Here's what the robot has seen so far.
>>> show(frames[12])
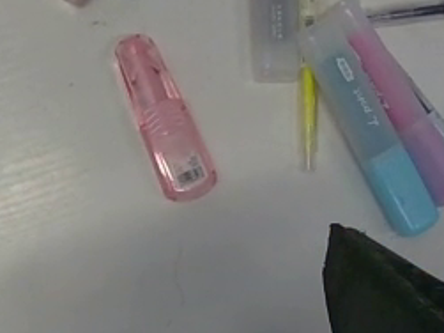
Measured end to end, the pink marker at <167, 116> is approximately 85 mm.
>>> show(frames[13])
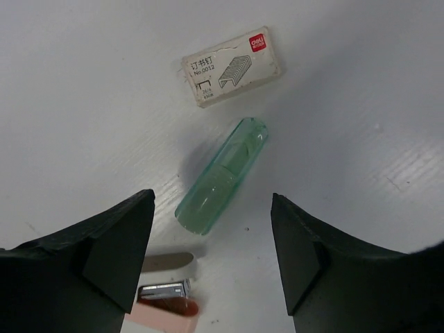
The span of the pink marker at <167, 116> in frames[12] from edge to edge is 27 mm.
